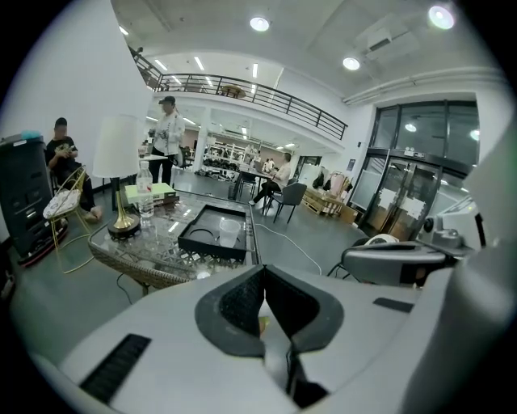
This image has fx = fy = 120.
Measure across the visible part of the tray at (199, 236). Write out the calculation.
Real span ≈ 22.2 cm
Edges: (187, 225), (245, 237)
Span in the image = √((245 - 187)² + (237 - 225)²) = 59 px
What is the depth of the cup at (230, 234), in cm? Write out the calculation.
Real span ≈ 8.7 cm
Edges: (230, 220), (230, 247)
Span in the image = 247 - 220 = 27 px
Distance from the camera = focal length · real span / span in the image = 120 · 8.7 / 27 = 38.7 cm
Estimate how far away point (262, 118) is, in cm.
351.4
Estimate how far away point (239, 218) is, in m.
0.605
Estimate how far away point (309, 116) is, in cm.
360.3
